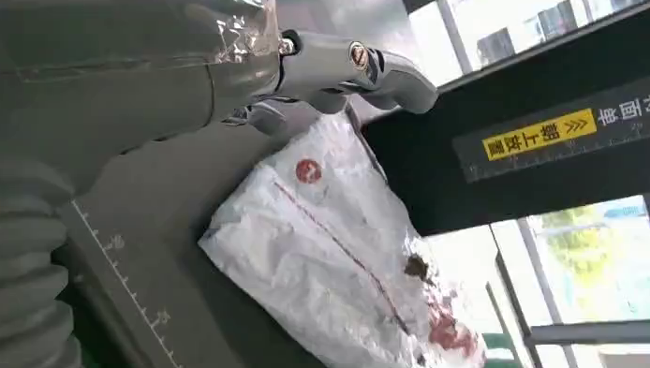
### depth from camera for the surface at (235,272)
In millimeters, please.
roughly 212 mm

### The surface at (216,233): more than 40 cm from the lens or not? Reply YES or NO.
NO

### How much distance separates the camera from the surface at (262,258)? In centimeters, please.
roughly 21.6 cm

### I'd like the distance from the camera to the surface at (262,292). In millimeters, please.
roughly 217 mm

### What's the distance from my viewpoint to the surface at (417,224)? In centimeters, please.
roughly 37.0 cm

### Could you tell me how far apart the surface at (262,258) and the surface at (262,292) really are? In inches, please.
roughly 0.7 in

